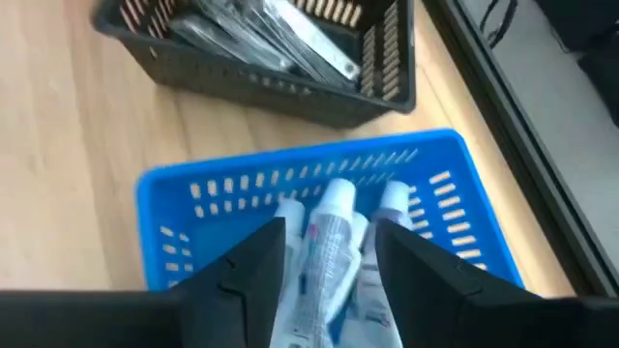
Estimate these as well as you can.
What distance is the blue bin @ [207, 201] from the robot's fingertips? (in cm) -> Around 6.4 centimetres, I'd say.
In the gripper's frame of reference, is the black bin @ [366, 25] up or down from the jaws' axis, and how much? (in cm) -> Go 7.9 centimetres up.
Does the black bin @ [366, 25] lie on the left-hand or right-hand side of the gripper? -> The black bin @ [366, 25]? right.
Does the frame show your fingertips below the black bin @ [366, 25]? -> Yes.
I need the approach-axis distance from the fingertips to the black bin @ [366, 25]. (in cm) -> Approximately 15.7 centimetres.
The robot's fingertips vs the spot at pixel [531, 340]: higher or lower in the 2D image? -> The robot's fingertips are higher in the 2D image.
